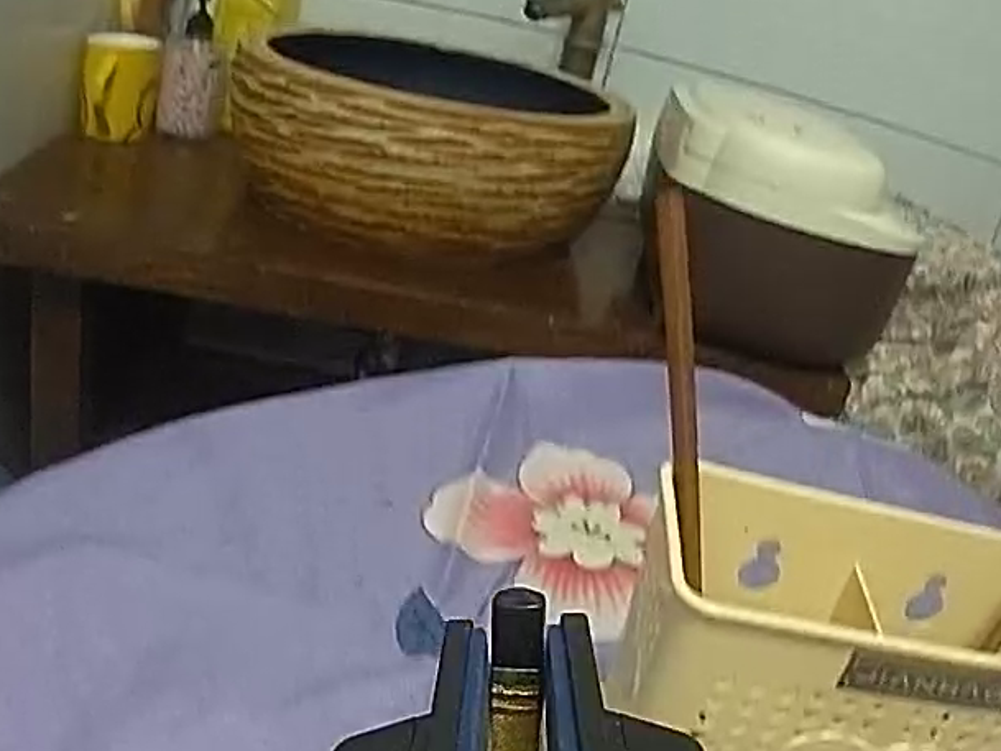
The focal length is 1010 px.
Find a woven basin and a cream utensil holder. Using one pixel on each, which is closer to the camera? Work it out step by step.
Woven basin: pixel (400, 145), depth ≈ 76.6 cm
Cream utensil holder: pixel (829, 679), depth ≈ 23.9 cm
Compare the depths: 23.9 < 76.6
Closer to the camera: cream utensil holder
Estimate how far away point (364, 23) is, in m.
1.12
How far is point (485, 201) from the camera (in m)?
0.80
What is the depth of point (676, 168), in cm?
79.6
